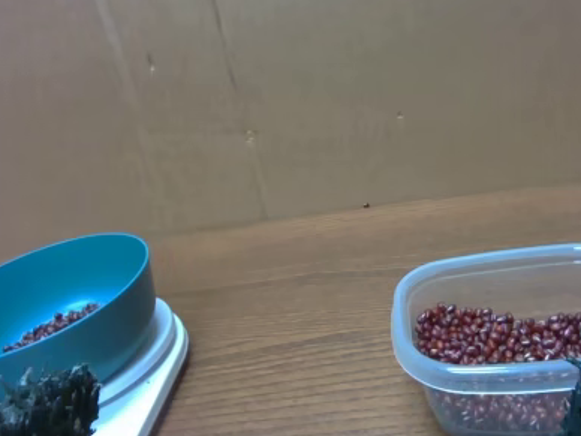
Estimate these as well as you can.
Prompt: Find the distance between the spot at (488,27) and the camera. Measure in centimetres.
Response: 52.4 centimetres

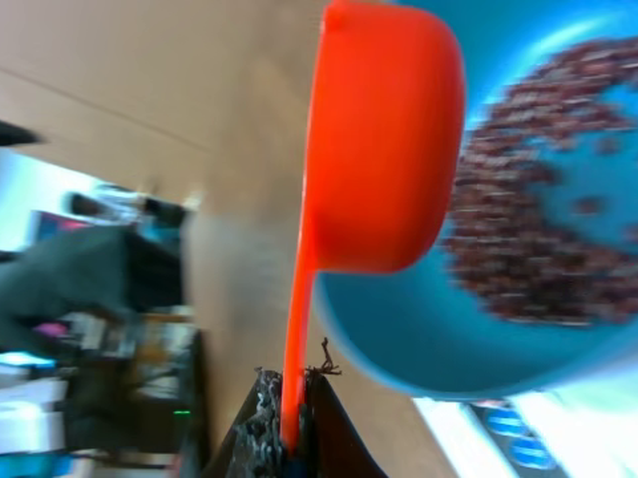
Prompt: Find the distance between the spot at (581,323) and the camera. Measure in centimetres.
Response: 14.2 centimetres

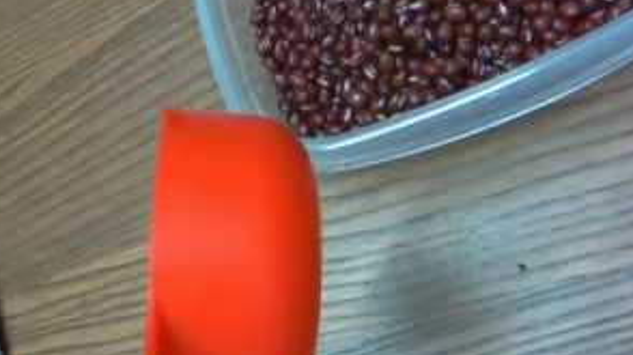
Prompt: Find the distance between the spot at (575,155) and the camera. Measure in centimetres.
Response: 29.2 centimetres

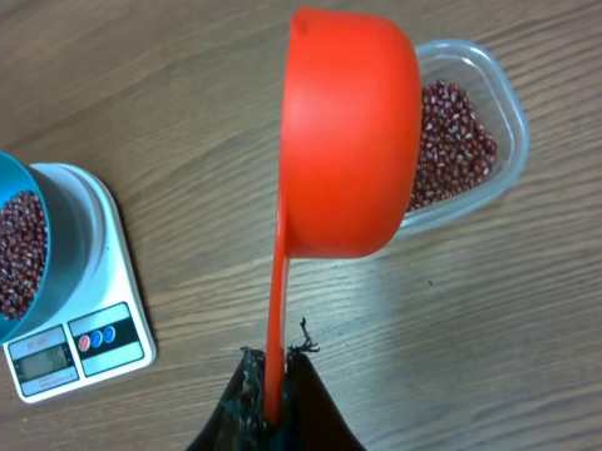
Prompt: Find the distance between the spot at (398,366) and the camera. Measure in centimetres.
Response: 33.3 centimetres

